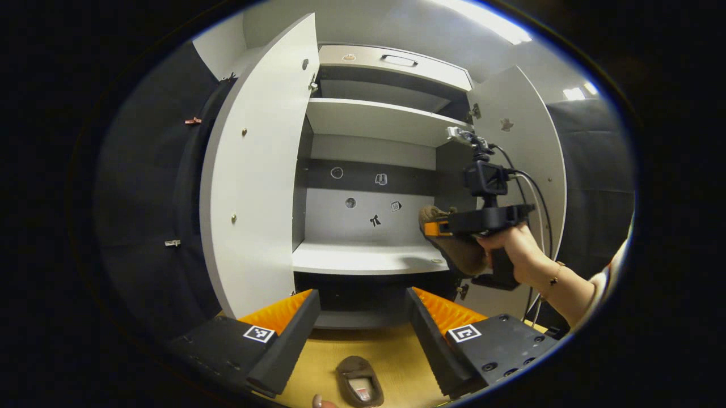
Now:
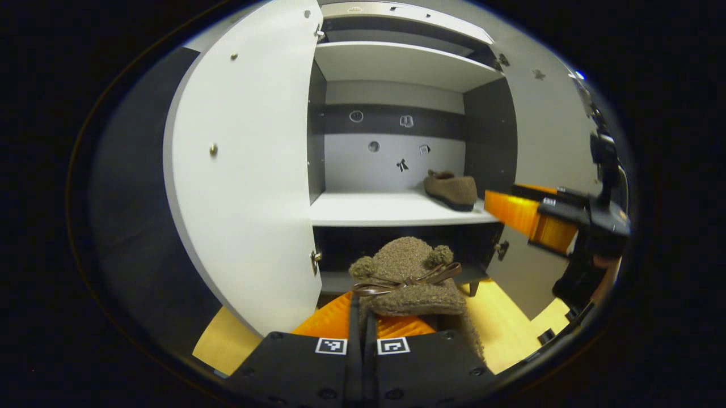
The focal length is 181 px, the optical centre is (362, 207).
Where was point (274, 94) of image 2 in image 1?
[272, 165]
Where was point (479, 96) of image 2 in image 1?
[449, 150]
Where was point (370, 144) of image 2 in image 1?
[347, 200]
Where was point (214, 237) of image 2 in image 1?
[230, 277]
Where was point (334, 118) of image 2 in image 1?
[317, 173]
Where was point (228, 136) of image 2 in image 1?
[241, 205]
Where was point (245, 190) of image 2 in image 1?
[250, 245]
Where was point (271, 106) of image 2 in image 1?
[269, 176]
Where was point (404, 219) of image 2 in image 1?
[371, 269]
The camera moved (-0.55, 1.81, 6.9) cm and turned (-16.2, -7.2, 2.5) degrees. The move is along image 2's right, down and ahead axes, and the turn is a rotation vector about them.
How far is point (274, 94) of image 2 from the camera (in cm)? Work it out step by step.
Same point in image 1: (272, 165)
Lens distortion: too large to triangulate
Estimated depth ≈ 15.1 cm
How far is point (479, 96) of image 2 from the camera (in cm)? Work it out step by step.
Same point in image 1: (449, 150)
Lens distortion: too large to triangulate
Estimated depth ≈ 37.8 cm
